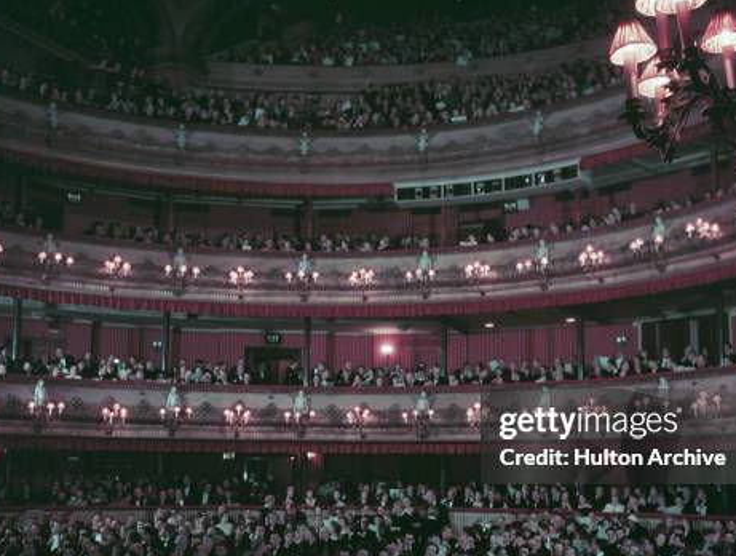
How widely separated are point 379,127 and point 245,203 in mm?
5865

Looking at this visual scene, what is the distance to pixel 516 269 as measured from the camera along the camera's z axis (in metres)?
27.8

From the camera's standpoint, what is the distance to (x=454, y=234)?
1252 inches

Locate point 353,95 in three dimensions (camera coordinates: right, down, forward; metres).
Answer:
(-0.54, -6.97, 34.31)

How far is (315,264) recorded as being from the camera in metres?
29.8

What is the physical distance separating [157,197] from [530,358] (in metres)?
14.6

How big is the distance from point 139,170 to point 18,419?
357 inches

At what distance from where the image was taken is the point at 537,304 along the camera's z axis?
88.8ft

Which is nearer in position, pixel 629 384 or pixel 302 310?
pixel 629 384

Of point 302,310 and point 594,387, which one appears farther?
point 302,310

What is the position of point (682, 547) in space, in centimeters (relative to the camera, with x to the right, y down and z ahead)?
(567, 484, 1570)

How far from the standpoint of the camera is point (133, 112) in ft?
99.2

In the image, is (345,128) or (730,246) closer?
(730,246)

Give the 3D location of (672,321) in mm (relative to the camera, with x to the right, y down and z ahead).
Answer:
(9932, 1427, 28668)

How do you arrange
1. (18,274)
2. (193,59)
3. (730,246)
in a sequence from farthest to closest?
(193,59) > (18,274) > (730,246)

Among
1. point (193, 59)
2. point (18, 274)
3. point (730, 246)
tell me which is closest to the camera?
point (730, 246)

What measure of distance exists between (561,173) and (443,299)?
5.50m

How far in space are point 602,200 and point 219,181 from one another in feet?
42.8

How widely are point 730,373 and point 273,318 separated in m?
15.1

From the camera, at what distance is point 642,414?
23472mm

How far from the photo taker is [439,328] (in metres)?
32.7

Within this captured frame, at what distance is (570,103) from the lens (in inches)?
1101

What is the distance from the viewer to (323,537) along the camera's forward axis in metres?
18.2
